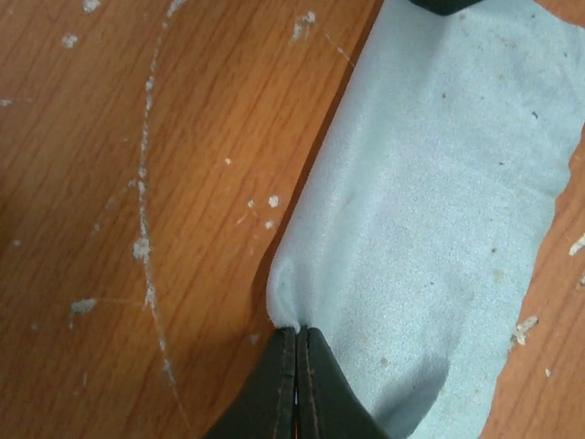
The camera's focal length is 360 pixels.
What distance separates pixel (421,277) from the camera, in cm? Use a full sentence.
The distance from the camera to pixel (421,277) is 10.3 centimeters.

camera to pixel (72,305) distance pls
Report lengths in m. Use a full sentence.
Pixel (72,305) sits 0.094 meters from the camera.

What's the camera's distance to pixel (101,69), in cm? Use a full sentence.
Looking through the camera, pixel (101,69) is about 10.1 centimeters away.

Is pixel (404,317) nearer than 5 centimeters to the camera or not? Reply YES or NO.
NO.

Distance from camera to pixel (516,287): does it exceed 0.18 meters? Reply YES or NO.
NO.

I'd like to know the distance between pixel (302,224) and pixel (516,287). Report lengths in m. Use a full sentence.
distance from pixel (302,224) to pixel (516,287) is roughly 0.067 meters

